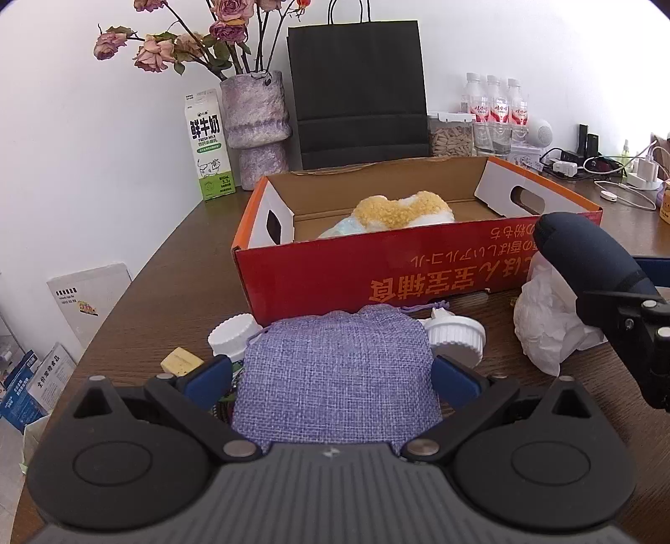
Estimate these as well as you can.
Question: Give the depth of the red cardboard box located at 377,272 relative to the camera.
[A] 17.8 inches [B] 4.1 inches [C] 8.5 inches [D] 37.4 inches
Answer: [C] 8.5 inches

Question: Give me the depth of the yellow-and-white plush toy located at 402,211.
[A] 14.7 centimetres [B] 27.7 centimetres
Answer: [B] 27.7 centimetres

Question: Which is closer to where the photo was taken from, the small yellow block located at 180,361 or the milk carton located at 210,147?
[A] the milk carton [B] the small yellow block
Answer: [B] the small yellow block

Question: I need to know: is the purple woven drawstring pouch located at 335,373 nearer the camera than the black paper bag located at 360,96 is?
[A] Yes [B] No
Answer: [A] Yes

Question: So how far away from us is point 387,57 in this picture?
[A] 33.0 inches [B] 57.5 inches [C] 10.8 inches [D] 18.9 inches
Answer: [D] 18.9 inches

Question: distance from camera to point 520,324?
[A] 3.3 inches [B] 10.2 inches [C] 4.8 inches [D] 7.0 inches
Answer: [D] 7.0 inches

